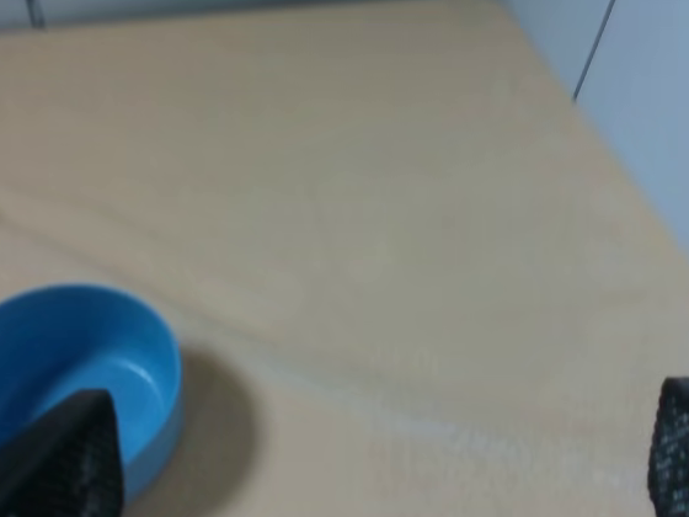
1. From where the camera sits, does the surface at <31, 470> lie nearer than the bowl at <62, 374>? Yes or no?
Yes.
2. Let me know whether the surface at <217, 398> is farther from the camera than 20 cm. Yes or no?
Yes.
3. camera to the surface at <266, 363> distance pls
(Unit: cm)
42.9 cm.
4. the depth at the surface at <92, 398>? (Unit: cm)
11.2 cm.
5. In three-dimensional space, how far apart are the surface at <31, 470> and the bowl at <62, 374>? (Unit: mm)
345 mm.
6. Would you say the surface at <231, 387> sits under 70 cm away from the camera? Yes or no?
Yes.
